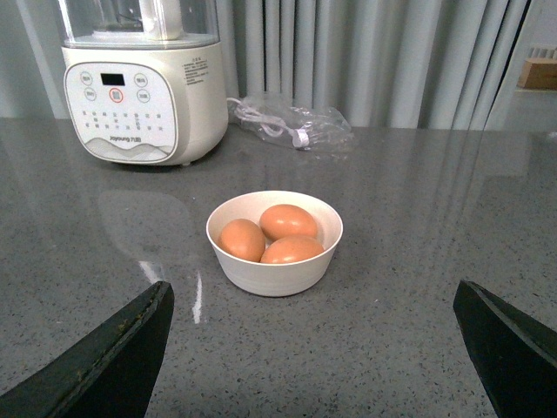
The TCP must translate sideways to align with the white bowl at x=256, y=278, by 2.6 centimeters to the left.
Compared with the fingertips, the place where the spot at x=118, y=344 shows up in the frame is lower.
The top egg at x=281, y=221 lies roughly 22.3 centimeters from the fingertips.
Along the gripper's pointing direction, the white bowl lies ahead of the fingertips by 13.0 centimeters.
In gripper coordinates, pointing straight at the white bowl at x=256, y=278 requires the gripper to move down.
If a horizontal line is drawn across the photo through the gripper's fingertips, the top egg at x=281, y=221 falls above it.
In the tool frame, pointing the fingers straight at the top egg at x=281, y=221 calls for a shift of 0.7 centimeters to the left and 9.9 centimeters down.
